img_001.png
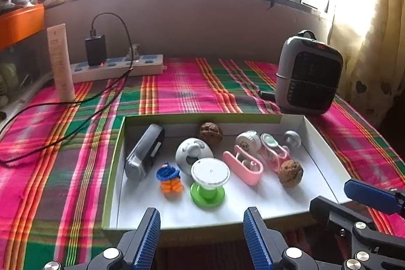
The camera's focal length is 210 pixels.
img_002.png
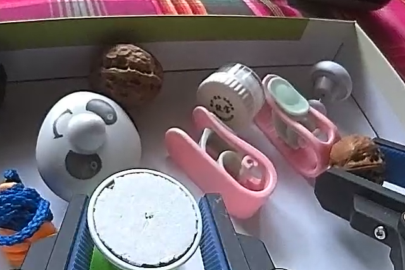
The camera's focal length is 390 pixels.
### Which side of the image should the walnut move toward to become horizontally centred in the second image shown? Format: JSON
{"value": "right"}

